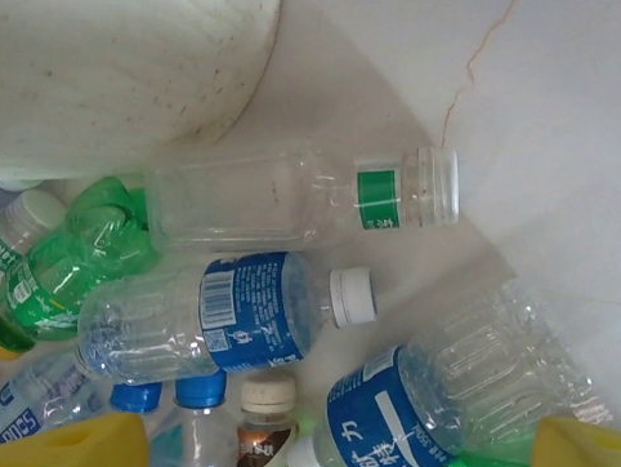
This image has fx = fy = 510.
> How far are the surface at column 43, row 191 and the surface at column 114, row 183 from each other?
8.5cm
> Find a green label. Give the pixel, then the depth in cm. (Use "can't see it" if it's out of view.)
column 378, row 198, 25.0cm
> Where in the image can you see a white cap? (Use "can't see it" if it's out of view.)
column 354, row 297
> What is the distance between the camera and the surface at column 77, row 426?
8.5cm
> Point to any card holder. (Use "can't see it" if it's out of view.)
can't see it
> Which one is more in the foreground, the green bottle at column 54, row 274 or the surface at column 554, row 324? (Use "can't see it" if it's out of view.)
the surface at column 554, row 324
